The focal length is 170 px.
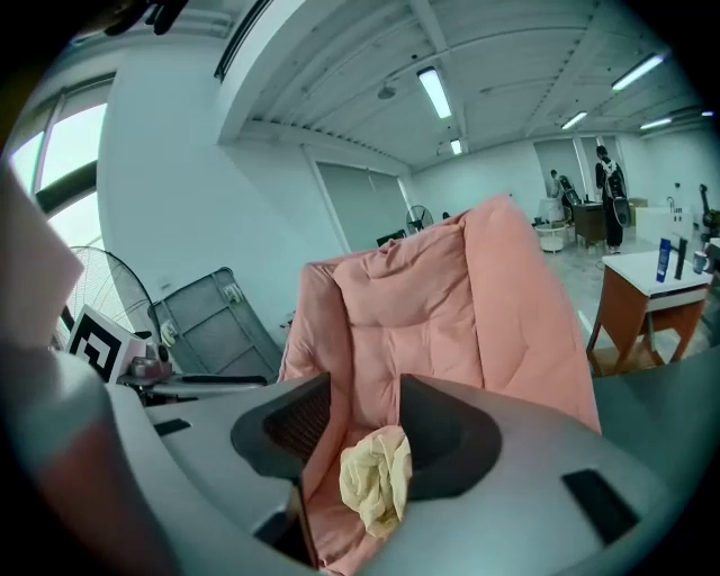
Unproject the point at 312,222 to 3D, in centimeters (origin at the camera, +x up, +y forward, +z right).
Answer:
(84.1, 201.3, -61.9)

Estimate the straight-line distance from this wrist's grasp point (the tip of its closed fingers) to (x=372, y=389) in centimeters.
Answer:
40.8

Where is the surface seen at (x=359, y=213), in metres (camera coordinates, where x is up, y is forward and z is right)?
(1.398, 2.976, -0.038)

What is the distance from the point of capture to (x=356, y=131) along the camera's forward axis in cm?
231.4

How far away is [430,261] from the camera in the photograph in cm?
38.5

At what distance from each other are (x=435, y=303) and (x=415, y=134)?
424.4cm

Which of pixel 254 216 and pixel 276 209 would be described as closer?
pixel 254 216

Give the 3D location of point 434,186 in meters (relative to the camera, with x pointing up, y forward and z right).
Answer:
(3.006, 4.305, 2.137)

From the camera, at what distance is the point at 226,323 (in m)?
1.05

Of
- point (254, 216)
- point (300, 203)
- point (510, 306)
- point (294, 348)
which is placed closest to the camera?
point (510, 306)

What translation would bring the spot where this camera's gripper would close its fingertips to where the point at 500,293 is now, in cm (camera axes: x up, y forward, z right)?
(4.6, 16.9, 27.4)

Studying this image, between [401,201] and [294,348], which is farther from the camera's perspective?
[401,201]

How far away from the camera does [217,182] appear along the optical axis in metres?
1.15

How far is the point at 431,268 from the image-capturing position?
385 millimetres

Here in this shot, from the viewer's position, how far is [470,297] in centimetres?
36.1

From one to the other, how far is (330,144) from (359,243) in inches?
68.31

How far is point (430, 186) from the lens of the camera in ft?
14.31

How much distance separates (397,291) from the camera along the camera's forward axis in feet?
1.39

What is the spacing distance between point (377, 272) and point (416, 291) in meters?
0.11

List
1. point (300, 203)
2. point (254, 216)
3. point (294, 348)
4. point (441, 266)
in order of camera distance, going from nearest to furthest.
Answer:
1. point (441, 266)
2. point (294, 348)
3. point (254, 216)
4. point (300, 203)

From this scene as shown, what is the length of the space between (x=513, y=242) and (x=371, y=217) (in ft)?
10.77

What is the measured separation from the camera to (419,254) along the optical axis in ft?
1.30

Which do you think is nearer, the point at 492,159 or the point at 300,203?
the point at 300,203

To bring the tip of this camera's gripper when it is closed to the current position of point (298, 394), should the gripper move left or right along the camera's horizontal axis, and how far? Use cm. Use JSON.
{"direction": "left", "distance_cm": 2.6}

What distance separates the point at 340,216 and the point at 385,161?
2.38m

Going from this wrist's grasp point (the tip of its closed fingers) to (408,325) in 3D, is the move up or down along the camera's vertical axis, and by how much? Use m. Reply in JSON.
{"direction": "down", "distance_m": 0.046}

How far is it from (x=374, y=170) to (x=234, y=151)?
3.11 metres
